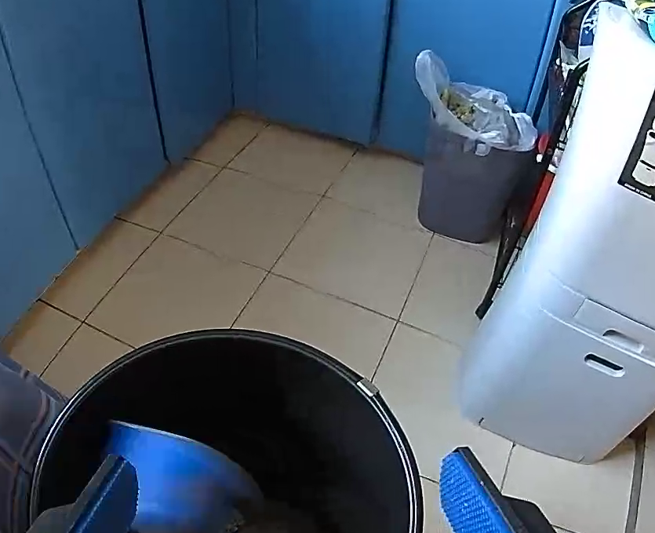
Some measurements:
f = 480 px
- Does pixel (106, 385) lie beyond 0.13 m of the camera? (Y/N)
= Y
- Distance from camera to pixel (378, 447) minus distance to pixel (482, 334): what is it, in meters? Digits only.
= -0.532
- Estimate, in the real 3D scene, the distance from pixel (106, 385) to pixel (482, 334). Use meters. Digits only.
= 0.677
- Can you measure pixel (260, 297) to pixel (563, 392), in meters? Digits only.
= 0.615
